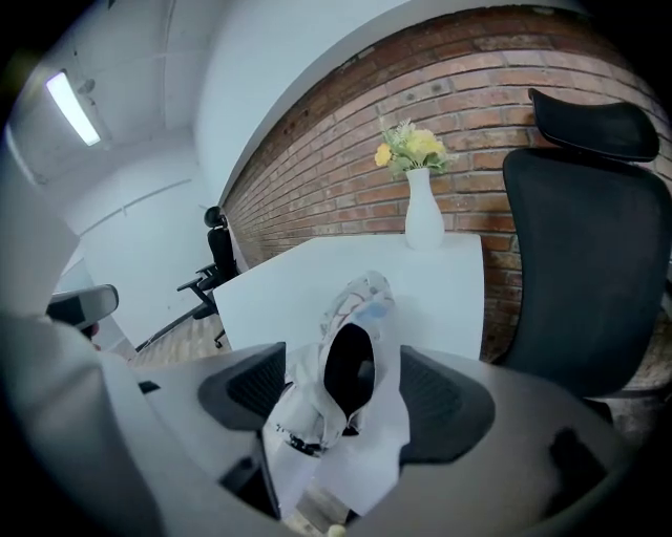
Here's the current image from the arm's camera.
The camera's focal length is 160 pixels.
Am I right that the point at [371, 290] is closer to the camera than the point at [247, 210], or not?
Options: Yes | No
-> Yes
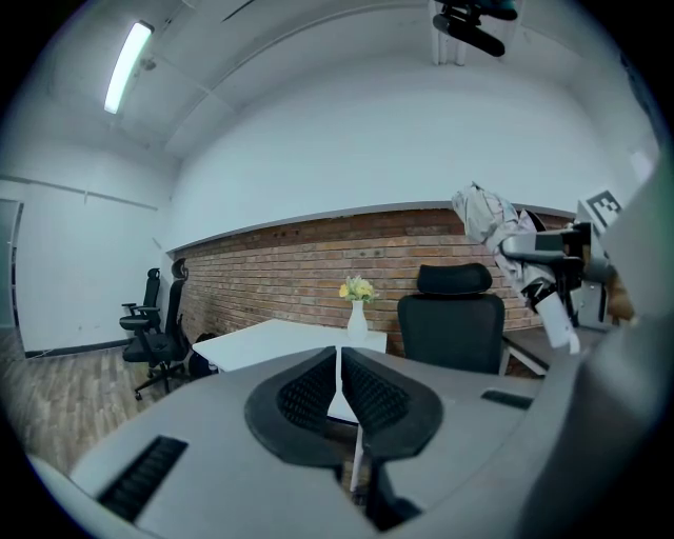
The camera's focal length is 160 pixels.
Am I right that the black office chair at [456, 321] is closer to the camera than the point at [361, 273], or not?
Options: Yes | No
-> Yes
